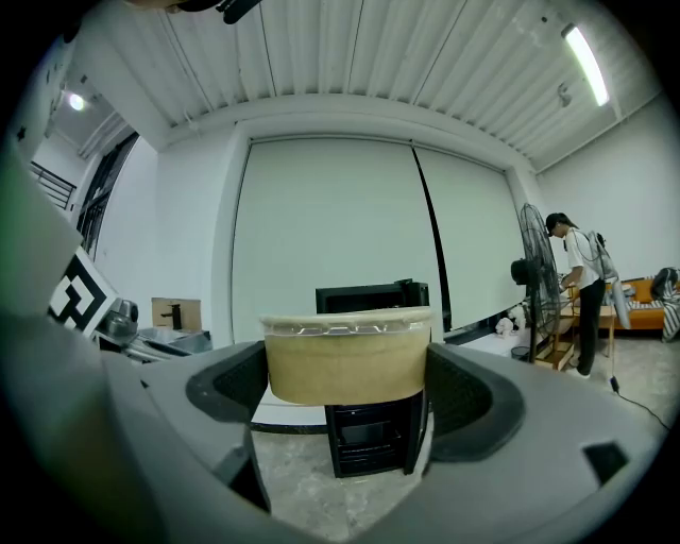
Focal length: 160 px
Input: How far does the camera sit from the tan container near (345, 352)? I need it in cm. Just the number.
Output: 6.7
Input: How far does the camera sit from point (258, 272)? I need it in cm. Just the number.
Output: 115.8
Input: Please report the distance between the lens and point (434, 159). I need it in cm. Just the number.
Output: 150.0
